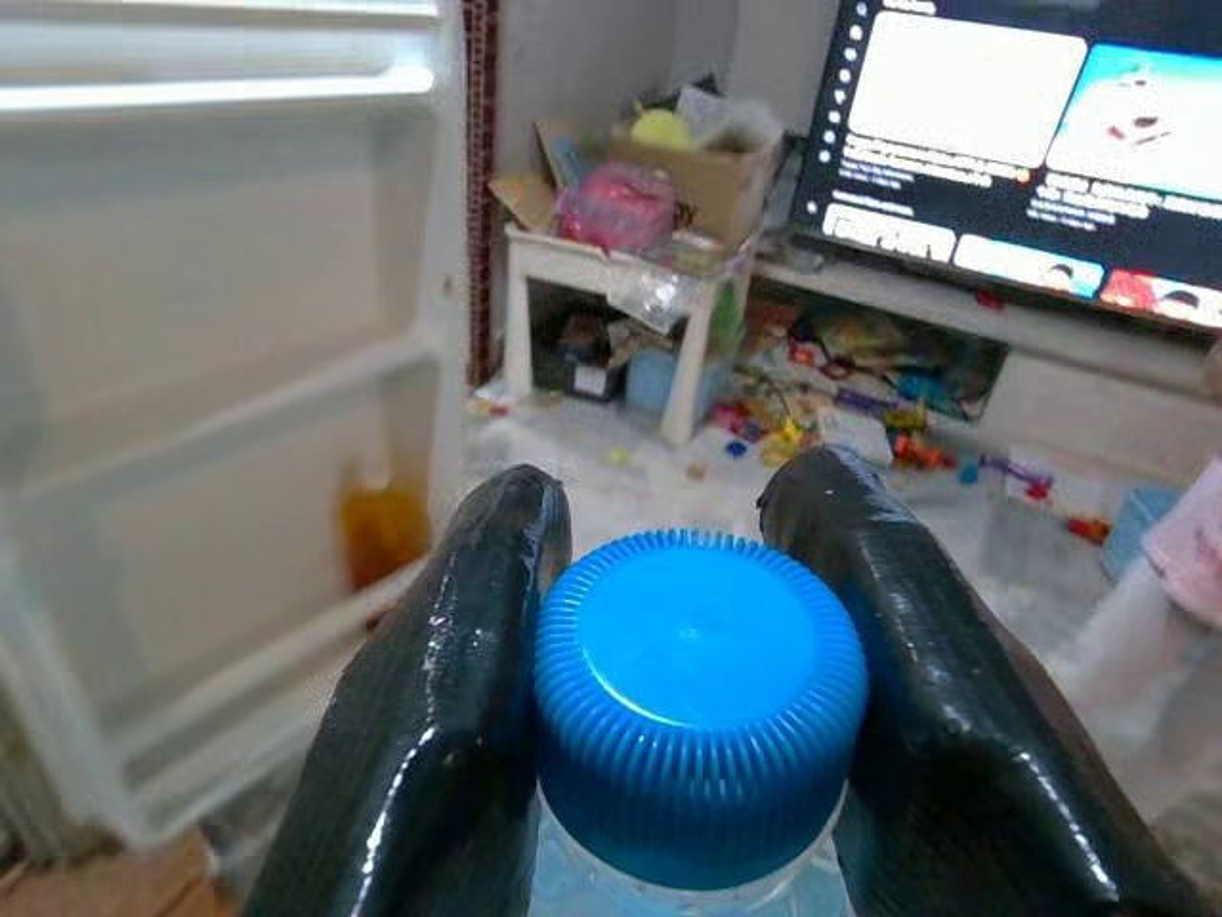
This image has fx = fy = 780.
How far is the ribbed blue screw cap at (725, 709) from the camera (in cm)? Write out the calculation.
Actual size ~ 2.7 cm
Opposite edges: (537, 709), (863, 709)
Apparent size = 863 - 537 = 326 px
Distance from the camera = focal length * actual size / apparent size = 780 * 2.7 / 326 = 6.5 cm
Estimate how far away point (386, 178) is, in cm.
62.8
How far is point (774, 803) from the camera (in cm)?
6.1
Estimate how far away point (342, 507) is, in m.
0.75
